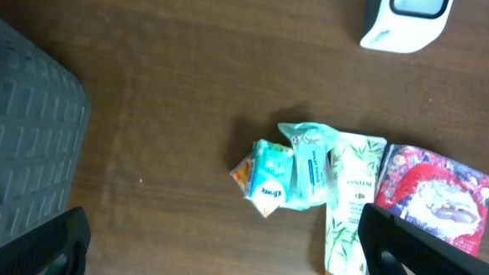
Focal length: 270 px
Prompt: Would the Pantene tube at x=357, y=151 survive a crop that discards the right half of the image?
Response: no

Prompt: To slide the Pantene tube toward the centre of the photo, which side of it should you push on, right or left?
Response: right

